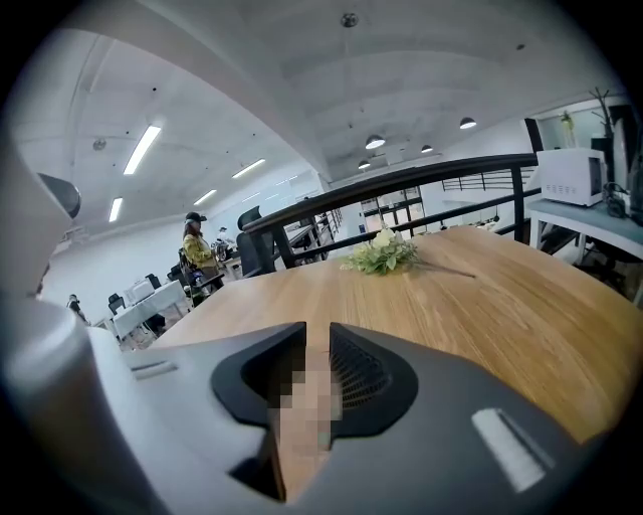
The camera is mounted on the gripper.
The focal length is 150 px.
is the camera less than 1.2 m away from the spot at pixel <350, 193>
Yes
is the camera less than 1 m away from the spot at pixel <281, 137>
No
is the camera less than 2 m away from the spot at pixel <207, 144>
No
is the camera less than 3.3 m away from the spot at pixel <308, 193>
No
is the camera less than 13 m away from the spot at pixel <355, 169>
Yes
